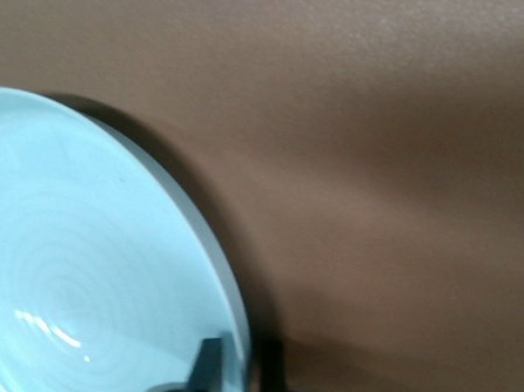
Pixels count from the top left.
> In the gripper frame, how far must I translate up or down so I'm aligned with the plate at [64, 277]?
Up by 2.9 cm.
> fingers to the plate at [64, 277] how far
Approximately 8.0 cm.
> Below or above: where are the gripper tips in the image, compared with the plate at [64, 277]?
Below.
